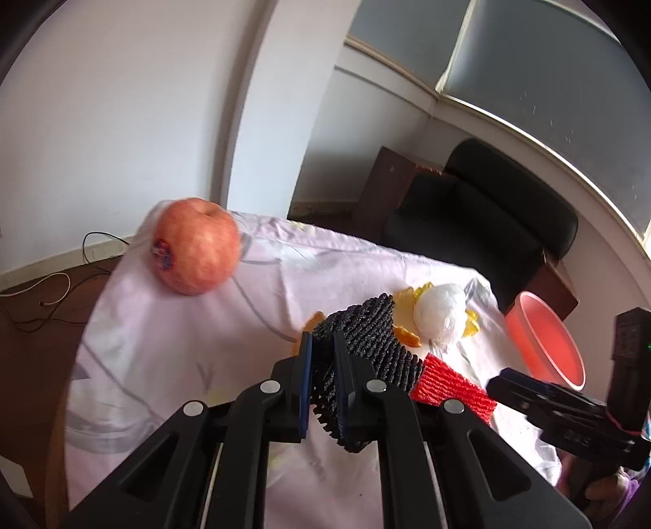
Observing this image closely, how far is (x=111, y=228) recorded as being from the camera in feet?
2.200

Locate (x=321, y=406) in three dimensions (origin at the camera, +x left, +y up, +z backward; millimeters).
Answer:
(1, -65, -114)

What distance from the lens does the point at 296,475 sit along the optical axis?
4.72 inches

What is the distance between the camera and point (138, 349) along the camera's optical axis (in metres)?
0.143

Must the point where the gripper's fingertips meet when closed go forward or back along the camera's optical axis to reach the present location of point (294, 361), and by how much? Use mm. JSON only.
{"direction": "back", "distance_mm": 34}

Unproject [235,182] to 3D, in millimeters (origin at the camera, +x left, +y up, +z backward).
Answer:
(304, 322, -786)

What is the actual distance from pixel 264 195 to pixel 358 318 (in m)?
0.842

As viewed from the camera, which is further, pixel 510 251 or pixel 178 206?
pixel 510 251

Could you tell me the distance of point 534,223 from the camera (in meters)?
0.869

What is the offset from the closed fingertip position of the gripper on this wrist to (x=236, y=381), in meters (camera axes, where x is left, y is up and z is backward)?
(0.061, -0.039, -0.027)

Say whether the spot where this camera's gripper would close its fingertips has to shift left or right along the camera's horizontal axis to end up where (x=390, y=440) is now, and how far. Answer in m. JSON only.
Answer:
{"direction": "right", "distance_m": 0.018}

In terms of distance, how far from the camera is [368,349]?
0.475ft

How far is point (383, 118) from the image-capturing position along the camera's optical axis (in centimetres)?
118.1

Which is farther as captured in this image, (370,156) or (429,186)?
(370,156)

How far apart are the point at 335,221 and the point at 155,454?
1413 mm

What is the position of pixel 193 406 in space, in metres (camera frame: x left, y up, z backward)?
(0.042, -0.042, -0.066)

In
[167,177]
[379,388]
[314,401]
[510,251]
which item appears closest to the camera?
[379,388]

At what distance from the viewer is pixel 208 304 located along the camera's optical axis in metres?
0.198

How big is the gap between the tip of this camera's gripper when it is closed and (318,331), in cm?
0.9

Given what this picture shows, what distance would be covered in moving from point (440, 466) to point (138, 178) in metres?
0.972

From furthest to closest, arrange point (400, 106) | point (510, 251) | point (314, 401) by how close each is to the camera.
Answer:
point (400, 106)
point (510, 251)
point (314, 401)

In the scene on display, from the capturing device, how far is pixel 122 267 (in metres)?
0.180

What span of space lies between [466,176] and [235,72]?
1154 mm

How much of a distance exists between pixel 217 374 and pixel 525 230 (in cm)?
131.1

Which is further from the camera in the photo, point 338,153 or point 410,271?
point 338,153

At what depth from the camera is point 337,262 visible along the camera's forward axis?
293 millimetres
